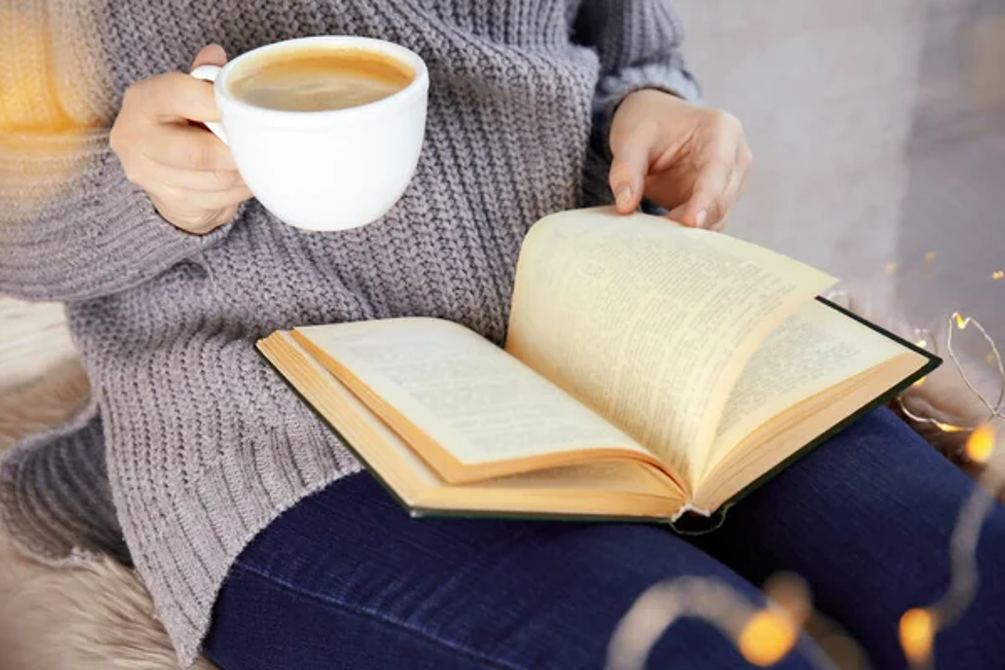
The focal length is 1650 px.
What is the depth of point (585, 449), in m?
0.684
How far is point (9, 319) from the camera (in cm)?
101.0
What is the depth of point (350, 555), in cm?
74.2
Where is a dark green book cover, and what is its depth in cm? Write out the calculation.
Position in the image: (689, 520)
Endpoints: (387, 489), (940, 364)
Size in pixels = sqrt((940 - 387)^2 + (489 - 364)^2) = 567 px
True size ≈ 26.9 cm
Distance from the camera = focal length * true size / size in pixels = 1650 * 26.9 / 567 = 78.3 cm
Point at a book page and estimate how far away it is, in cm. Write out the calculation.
Position in the image: (461, 389)
Endpoints: (297, 329), (645, 453)
Size in pixels = sqrt((645 - 297)^2 + (453 - 329)^2) = 369 px
True size ≈ 16.3 cm
Distance from the camera = focal length * true size / size in pixels = 1650 * 16.3 / 369 = 72.9 cm
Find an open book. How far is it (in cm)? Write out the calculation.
Position in the image: (605, 379)
Endpoints: (314, 404), (937, 359)
Size in pixels = sqrt((937 - 314)^2 + (404 - 359)^2) = 625 px
True size ≈ 28.1 cm
Distance from the camera = focal length * true size / size in pixels = 1650 * 28.1 / 625 = 74.2 cm
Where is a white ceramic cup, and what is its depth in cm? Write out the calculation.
Position in the image: (325, 143)
Endpoints: (206, 124), (421, 149)
Size in pixels = sqrt((421 - 206)^2 + (149 - 124)^2) = 216 px
True size ≈ 8.7 cm
Distance from the camera = focal length * true size / size in pixels = 1650 * 8.7 / 216 = 66.5 cm
